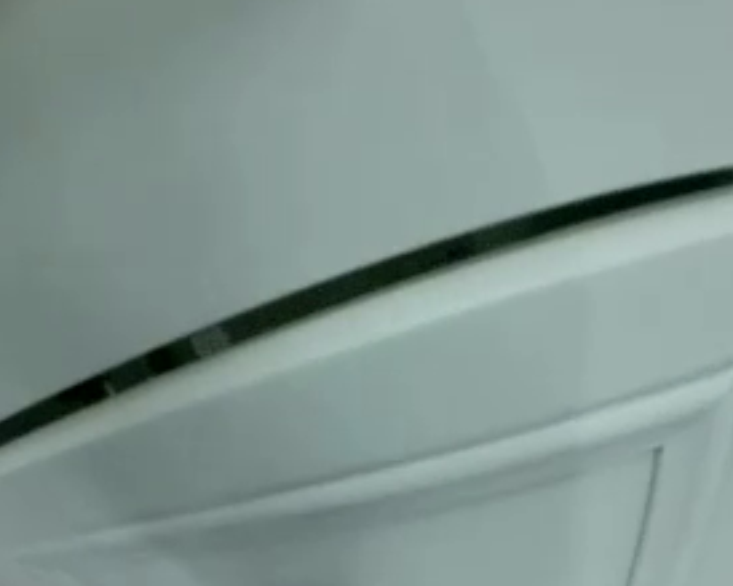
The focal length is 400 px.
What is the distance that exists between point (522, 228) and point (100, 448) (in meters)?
0.097

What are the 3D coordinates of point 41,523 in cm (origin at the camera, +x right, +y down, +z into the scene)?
(-9.8, 6.5, 8.3)

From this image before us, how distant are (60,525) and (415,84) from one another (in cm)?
13.8

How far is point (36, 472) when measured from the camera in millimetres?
76

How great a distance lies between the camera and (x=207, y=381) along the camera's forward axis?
0.071 meters

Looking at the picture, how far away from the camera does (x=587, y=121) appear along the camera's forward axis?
0.060 metres

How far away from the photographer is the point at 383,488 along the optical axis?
0.080 metres

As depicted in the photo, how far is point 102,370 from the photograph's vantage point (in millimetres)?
68

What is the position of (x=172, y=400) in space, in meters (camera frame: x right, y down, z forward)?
(-0.038, 0.020, 0.071)

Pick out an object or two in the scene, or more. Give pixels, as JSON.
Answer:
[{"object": "white drawer", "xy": [437, 442]}]

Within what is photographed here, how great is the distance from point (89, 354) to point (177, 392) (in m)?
0.019

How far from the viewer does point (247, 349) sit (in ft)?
0.235

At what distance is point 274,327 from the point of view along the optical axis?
73mm

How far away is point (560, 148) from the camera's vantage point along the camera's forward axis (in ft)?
0.199

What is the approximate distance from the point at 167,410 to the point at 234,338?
0.021 m
